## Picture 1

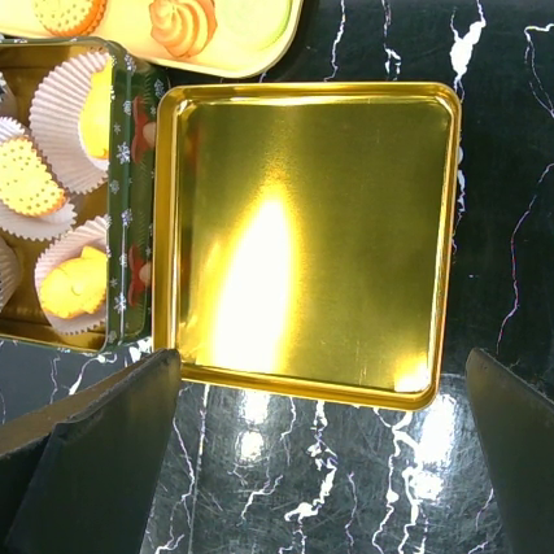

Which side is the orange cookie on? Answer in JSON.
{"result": "left"}
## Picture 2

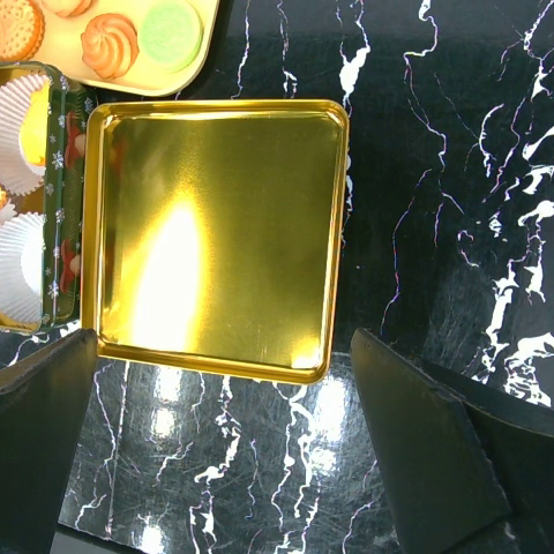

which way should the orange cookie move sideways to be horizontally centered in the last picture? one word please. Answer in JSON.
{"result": "right"}
